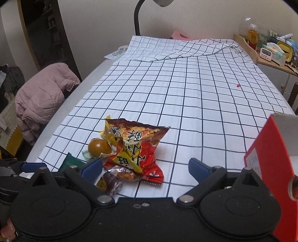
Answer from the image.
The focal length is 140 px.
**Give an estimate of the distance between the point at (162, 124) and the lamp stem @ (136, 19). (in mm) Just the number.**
671

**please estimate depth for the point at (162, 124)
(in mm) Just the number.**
292

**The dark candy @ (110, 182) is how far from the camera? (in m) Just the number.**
0.189

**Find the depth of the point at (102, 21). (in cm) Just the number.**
74.0

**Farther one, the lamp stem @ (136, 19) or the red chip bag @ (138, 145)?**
lamp stem

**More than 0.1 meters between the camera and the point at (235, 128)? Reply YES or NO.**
YES

